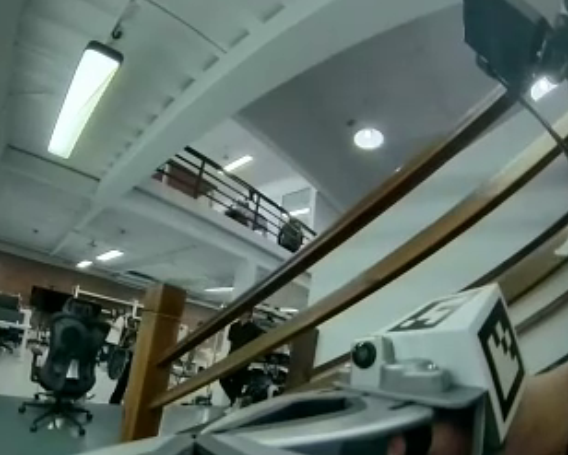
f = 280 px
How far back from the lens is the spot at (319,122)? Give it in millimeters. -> 5073 millimeters
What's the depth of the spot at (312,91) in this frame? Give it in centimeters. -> 446.6 centimeters
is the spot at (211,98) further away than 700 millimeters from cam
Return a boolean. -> true
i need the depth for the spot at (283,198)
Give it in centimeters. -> 706.4 centimeters
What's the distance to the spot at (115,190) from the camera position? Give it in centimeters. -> 260.6 centimeters
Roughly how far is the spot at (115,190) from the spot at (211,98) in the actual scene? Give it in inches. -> 65.8 inches
